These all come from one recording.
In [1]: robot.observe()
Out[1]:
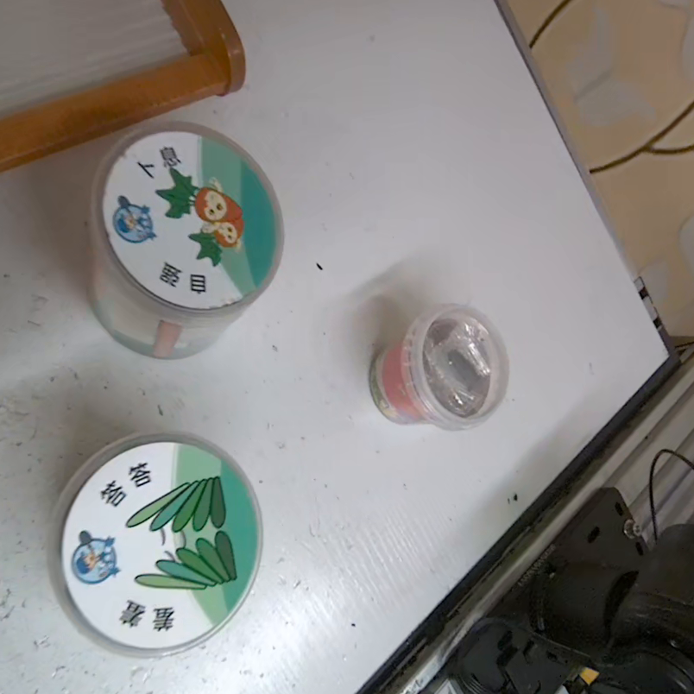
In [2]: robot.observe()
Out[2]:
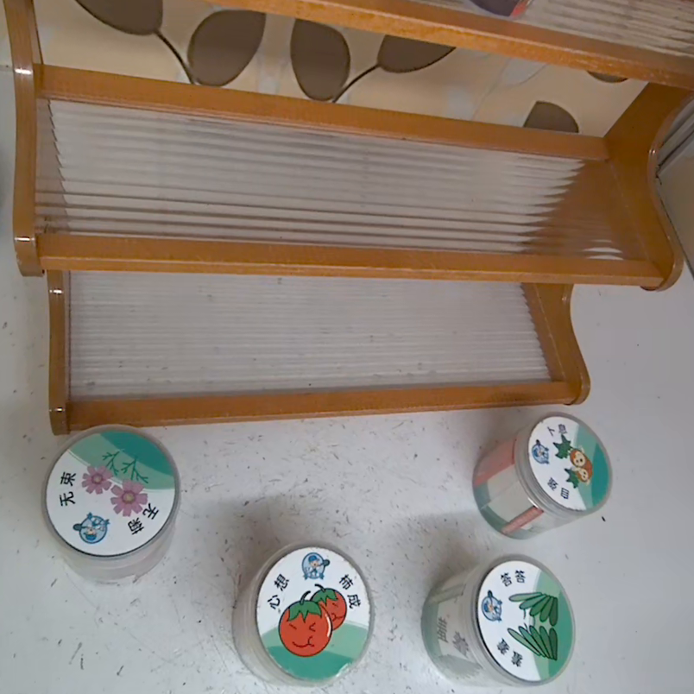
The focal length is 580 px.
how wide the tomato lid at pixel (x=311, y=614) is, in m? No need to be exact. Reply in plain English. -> 0.07 meters
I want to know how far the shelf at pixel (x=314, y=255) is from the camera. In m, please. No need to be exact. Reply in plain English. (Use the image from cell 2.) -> 0.38 meters, roughly.
